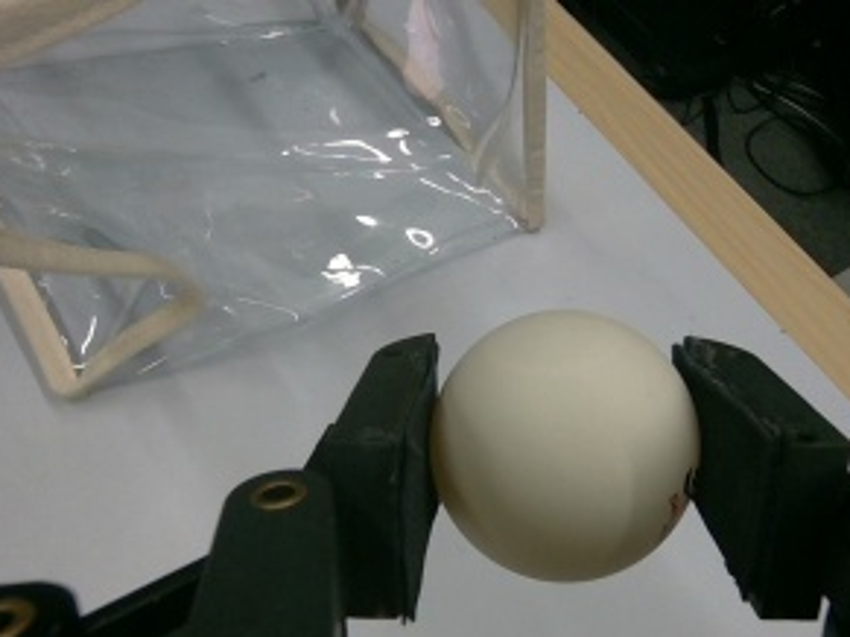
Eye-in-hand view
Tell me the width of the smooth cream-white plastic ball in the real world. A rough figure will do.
around 4 cm

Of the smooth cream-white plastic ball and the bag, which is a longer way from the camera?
the bag

